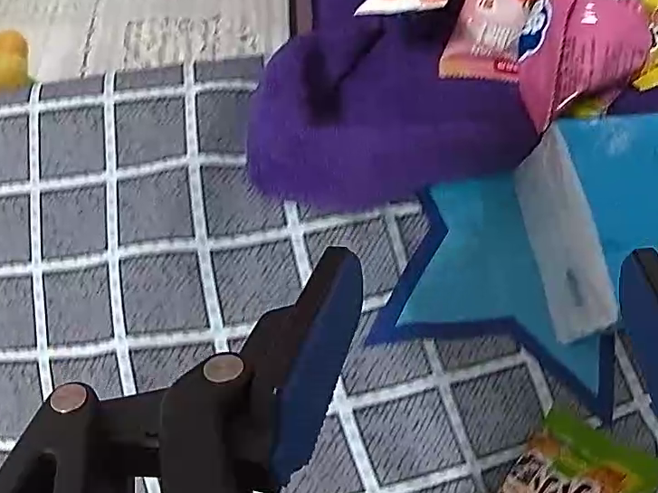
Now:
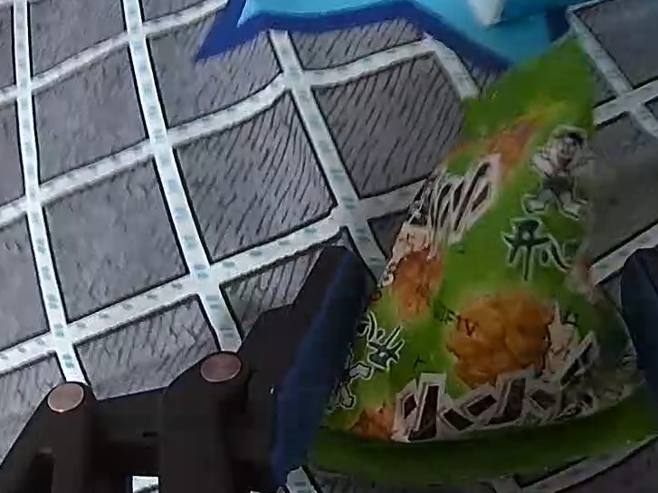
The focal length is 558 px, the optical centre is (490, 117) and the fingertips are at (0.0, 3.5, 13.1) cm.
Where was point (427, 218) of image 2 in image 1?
[529, 482]
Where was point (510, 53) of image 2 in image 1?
[574, 367]
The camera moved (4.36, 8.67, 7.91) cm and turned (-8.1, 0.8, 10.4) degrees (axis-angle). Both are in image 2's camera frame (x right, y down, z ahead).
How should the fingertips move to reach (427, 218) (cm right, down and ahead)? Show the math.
In image 1: (529, 482)
Lens distortion: too large to triangulate
Estimated depth ≈ 10.4 cm
Right of the camera = (x - centre x) × depth / focal length = (427 - 490) × 10.4 / 558 = -1.2 cm
Down from the camera = (y - centre y) × depth / focal length = (218 - 117) × 10.4 / 558 = 1.9 cm
From the fingertips = (right, down, depth) - fingertips = (-1.2, 1.9, 10.4) - (0.0, 3.5, 13.1) = (-1.2, -1.6, -2.7) cm
Between the fingers? no
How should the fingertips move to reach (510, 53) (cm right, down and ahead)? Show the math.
In image 1: (574, 367)
Lens distortion: too large to triangulate
Estimated depth ≈ 16.0 cm
Right of the camera = (x - centre x) × depth / focal length = (510 - 490) × 16.0 / 558 = 0.6 cm
Down from the camera = (y - centre y) × depth / focal length = (53 - 117) × 16.0 / 558 = -1.8 cm
From the fingertips = (right, down, depth) - fingertips = (0.6, -1.8, 16.0) - (0.0, 3.5, 13.1) = (0.6, -5.3, 2.9) cm
Between the fingers? no
